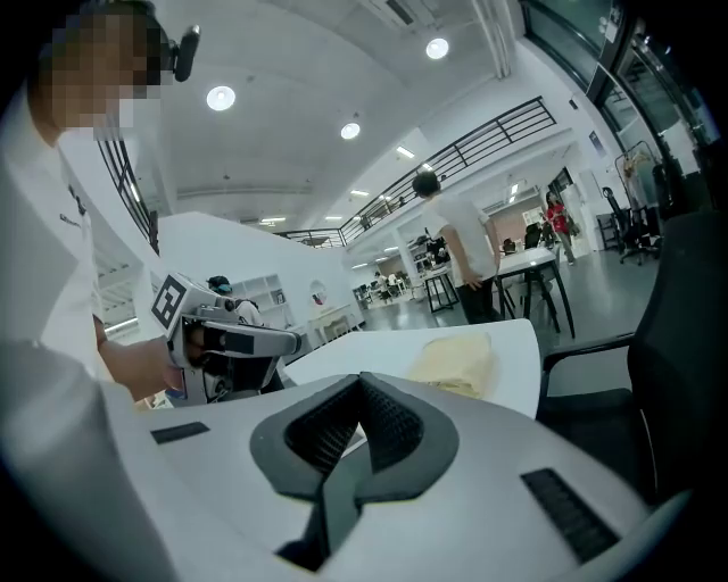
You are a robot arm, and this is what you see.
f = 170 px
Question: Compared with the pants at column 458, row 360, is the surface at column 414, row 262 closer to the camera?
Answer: No

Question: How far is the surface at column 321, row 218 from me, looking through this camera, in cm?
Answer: ~916.6 centimetres

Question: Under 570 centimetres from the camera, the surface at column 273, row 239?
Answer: Yes

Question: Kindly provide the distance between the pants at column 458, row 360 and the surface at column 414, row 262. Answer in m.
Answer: ~5.144 metres

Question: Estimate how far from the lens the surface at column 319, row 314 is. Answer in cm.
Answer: ~383.3 centimetres

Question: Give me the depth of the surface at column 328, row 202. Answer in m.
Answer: ~7.974 metres

